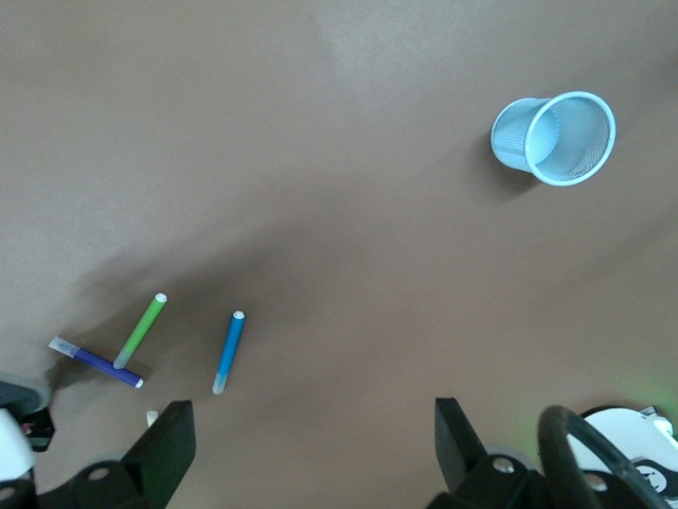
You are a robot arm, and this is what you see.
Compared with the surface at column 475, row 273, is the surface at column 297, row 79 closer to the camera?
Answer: Yes.
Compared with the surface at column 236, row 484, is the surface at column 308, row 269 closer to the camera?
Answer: Yes.
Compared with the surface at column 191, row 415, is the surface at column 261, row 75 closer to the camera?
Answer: No.
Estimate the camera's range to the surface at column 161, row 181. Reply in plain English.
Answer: 0.498 m from the camera.
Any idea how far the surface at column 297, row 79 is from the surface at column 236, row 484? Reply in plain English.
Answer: Somewhere around 0.609 m.
